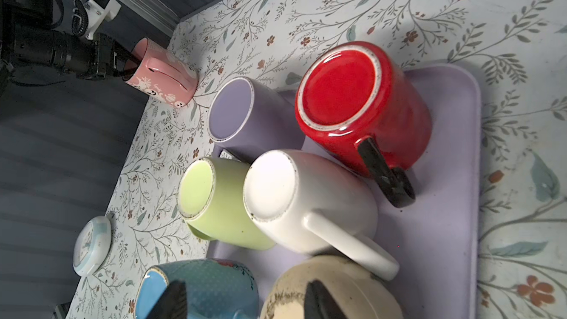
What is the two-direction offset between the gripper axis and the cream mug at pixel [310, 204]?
right 0.05 m, down 0.04 m
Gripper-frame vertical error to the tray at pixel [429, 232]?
down 0.08 m
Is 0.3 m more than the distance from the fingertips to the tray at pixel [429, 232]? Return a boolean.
true
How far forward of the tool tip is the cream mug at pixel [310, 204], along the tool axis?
0.09 m
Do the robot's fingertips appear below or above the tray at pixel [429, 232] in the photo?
below
